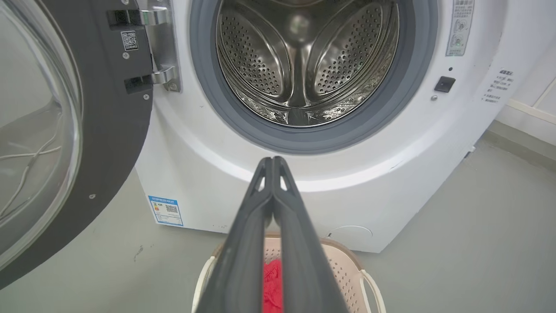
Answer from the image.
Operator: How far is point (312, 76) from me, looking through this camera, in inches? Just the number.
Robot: 29.8
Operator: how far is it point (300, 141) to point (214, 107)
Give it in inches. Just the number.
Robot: 6.5
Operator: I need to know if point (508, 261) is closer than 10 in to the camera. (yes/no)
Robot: no
